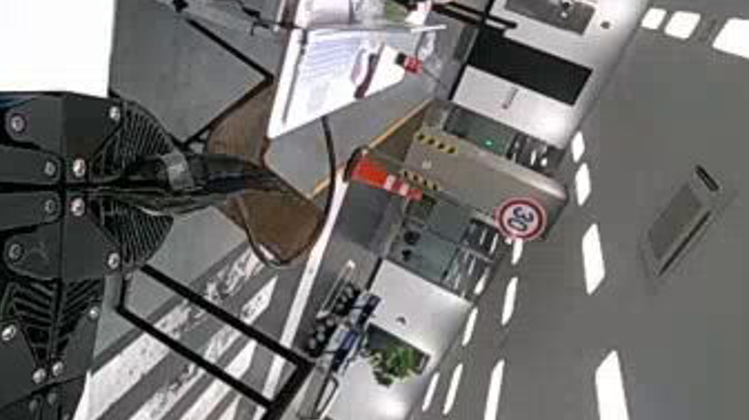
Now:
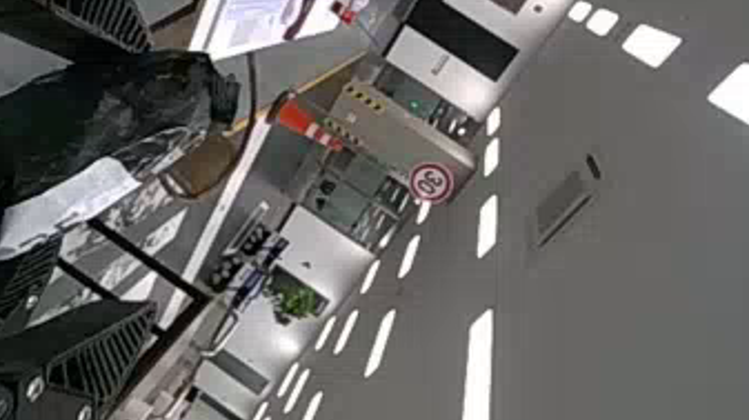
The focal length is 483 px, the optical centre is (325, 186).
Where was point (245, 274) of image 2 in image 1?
[340, 336]
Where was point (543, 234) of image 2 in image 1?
[662, 259]
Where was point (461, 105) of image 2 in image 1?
[538, 135]
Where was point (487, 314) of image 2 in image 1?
[612, 356]
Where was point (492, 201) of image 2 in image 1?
[592, 230]
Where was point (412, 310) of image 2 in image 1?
[522, 358]
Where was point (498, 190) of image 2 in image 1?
[598, 217]
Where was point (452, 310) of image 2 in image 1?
[568, 353]
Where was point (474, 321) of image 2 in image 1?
[598, 366]
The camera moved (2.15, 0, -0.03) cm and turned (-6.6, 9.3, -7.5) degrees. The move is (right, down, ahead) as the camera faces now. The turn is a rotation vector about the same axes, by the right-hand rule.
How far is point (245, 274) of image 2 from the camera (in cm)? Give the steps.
Match in image 1: (340, 336)
Lens distortion: small
Corrected for the turn = (340, 336) rotated by (6.6, -9.3, 7.5) degrees = (246, 274)
Shift in x = 246 − 245 = 1 px, too small to triangulate
Depth ≈ 784.1 cm
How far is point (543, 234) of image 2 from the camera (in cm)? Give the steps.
Match in image 1: (662, 259)
Lens distortion: small
Corrected for the turn = (662, 259) rotated by (6.6, -9.3, 7.5) degrees = (546, 233)
Shift in x = 546 − 543 = 3 px, too small to triangulate
Depth ≈ 403.0 cm
